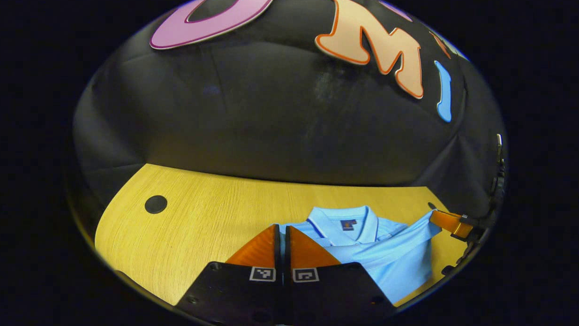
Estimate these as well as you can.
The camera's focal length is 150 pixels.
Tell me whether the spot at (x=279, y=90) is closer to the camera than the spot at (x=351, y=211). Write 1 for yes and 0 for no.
1
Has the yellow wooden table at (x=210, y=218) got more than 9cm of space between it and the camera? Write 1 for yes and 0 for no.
1
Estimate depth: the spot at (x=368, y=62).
18.8cm.
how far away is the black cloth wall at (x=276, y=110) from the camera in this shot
Close to 23.3cm.
